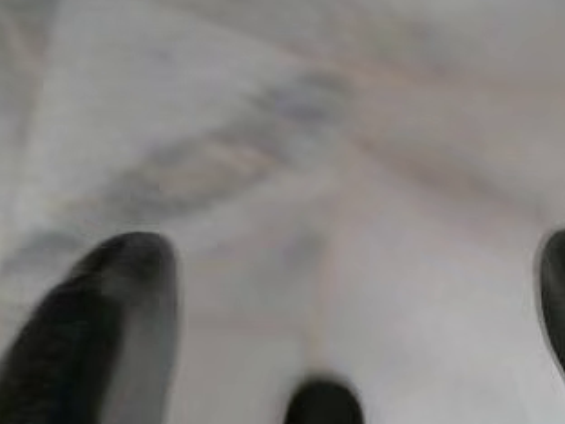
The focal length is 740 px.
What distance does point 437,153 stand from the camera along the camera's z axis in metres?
0.63

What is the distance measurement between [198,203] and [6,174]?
22.6 cm

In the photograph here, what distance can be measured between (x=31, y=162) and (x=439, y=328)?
17.05 inches

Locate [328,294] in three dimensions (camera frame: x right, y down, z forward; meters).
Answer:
(0.039, 0.070, 0.619)

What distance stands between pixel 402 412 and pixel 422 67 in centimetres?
29.3

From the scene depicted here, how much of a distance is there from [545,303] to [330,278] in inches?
20.51

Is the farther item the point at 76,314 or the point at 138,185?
the point at 138,185

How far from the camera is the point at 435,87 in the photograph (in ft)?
2.10

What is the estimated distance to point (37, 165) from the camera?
0.74 metres

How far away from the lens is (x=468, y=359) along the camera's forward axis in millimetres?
591

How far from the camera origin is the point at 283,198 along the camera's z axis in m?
0.64

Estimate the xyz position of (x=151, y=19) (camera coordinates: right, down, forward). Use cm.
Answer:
(-13.8, -20.2, 77.0)

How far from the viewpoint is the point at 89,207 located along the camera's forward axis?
27.75 inches

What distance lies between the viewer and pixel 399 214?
0.62m

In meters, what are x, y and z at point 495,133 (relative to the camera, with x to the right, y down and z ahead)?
(0.180, -0.067, 0.624)

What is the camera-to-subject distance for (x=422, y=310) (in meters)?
0.60

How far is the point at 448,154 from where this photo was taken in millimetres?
625

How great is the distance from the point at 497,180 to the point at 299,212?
0.550ft

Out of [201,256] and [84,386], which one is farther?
[201,256]

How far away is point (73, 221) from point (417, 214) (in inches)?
12.81
